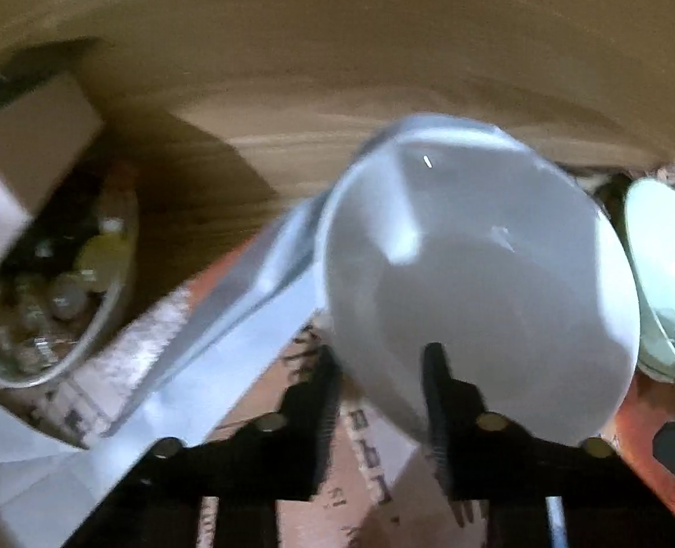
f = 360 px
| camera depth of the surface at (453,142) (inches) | 5.3 |
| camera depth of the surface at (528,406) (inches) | 5.0 |
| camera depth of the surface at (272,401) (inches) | 4.9 |
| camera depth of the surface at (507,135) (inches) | 5.4 |
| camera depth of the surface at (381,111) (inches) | 5.9 |
